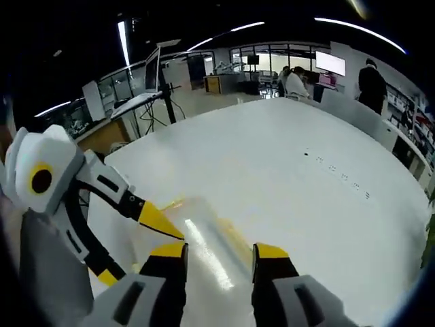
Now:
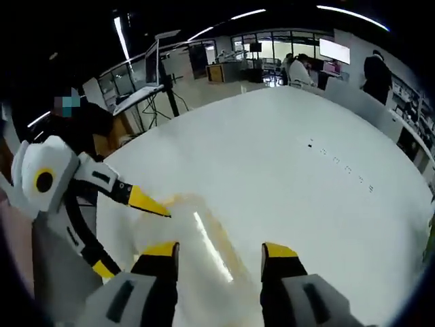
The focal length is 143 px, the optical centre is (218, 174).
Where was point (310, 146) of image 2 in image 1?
[306, 154]
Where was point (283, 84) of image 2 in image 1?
[280, 96]
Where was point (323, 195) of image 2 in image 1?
[321, 201]
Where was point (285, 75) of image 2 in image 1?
[281, 87]
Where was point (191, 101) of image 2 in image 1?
[188, 110]
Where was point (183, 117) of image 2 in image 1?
[182, 124]
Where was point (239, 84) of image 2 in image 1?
[236, 96]
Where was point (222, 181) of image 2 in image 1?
[221, 186]
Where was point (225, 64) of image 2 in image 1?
[223, 75]
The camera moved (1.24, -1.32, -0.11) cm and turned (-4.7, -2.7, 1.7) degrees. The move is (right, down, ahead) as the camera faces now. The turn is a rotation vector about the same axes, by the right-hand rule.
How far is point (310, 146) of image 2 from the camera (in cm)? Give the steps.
Match in image 1: (306, 154)
Lens distortion: too large to triangulate
Estimated depth ≈ 32.1 cm
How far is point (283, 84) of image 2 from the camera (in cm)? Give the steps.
Match in image 1: (280, 96)
Lens distortion: too large to triangulate
Estimated depth ≈ 338.1 cm
